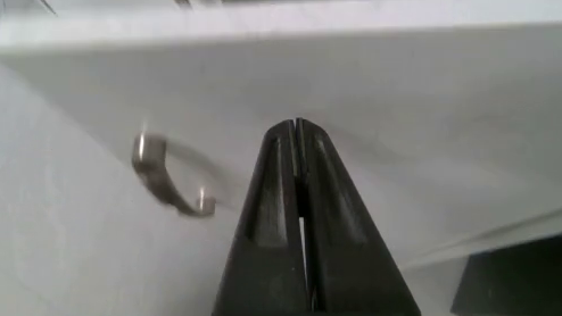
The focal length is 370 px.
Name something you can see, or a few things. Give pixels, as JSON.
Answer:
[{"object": "curved metal handle", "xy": [170, 182]}]

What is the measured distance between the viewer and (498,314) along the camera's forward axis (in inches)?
27.07

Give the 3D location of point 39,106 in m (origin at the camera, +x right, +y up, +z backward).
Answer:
(-0.676, 0.145, -1.001)

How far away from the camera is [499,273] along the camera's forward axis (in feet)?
2.410

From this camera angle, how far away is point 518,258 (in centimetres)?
69.6

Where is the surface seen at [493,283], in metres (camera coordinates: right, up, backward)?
(0.421, -0.250, -0.747)

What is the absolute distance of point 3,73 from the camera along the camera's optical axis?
1026 millimetres

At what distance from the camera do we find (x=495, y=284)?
0.737m

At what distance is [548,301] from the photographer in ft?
1.886

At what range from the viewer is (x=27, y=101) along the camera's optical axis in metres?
1.005

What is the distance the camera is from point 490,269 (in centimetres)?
77.7
